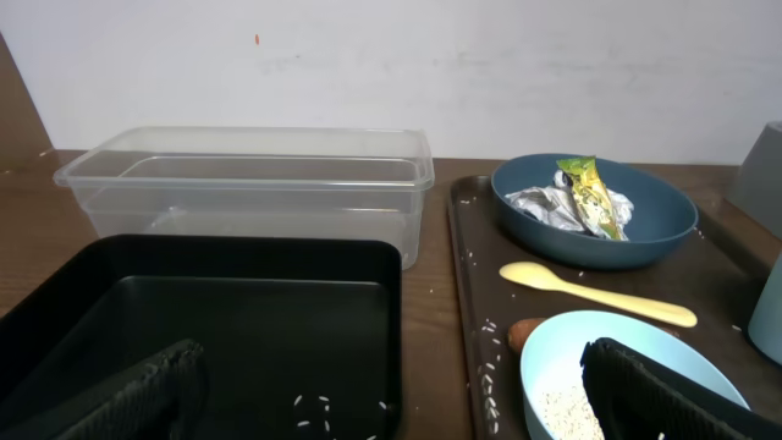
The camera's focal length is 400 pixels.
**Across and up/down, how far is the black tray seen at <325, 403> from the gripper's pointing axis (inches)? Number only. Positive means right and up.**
[-1.7, -5.9]

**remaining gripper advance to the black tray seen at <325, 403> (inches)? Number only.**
4.3

